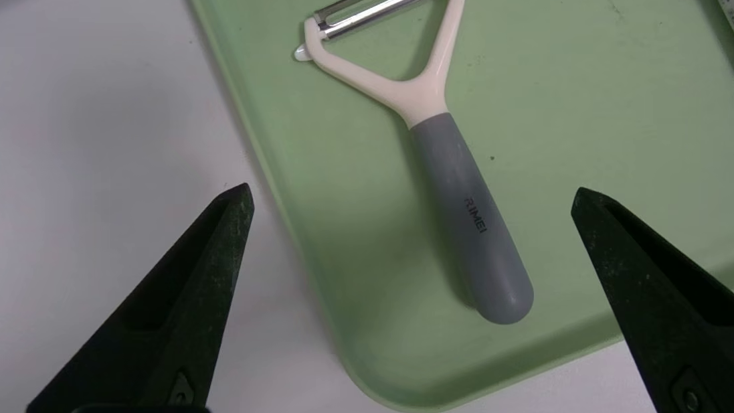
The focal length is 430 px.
camera range gap the surface at (418,188) over the surface at (722,410): 114 mm.
farther from camera (the surface at (329,82) vs the surface at (707,406)): The surface at (329,82).
the peeler located at (465,216) distance from lens: 162 mm.
